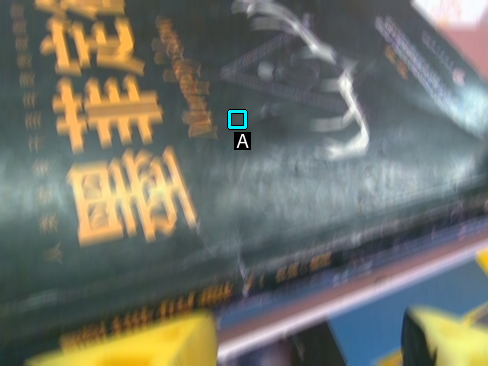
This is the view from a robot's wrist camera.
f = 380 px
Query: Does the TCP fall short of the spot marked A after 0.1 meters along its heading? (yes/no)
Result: no
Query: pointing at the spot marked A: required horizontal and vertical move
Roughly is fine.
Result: 0.02 meters to the left and 0.04 meters up
